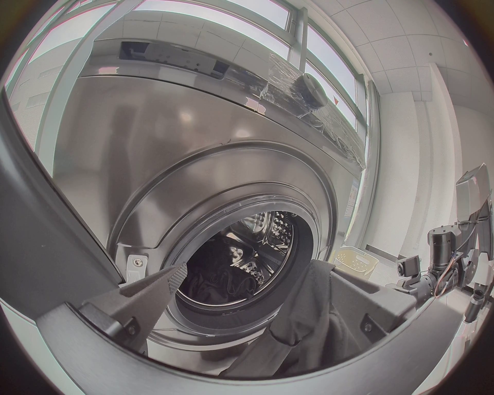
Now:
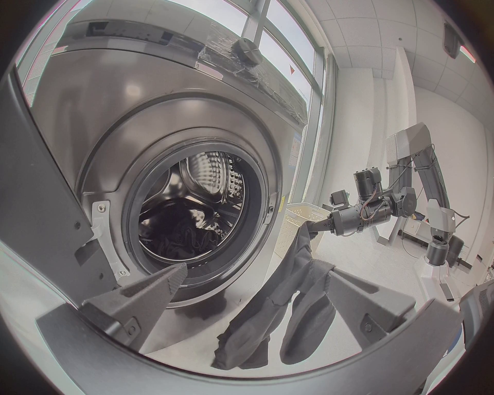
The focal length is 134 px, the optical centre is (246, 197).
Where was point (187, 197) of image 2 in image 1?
[227, 234]
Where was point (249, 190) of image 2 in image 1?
[299, 242]
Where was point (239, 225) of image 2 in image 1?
[281, 277]
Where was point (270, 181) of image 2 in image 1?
[323, 235]
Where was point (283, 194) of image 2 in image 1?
[334, 248]
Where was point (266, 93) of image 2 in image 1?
[330, 139]
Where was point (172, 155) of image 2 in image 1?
[224, 217]
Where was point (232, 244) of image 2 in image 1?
[271, 295]
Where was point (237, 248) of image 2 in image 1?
[275, 302]
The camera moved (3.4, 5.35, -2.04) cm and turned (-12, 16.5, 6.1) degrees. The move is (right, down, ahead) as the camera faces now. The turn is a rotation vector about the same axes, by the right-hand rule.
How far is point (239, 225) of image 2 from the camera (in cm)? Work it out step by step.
Match in image 1: (281, 277)
Lens distortion: too large to triangulate
Estimated depth ≈ 41.6 cm
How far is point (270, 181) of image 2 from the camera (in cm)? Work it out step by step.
Match in image 1: (323, 235)
Lens distortion: too large to triangulate
Estimated depth ≈ 36.1 cm
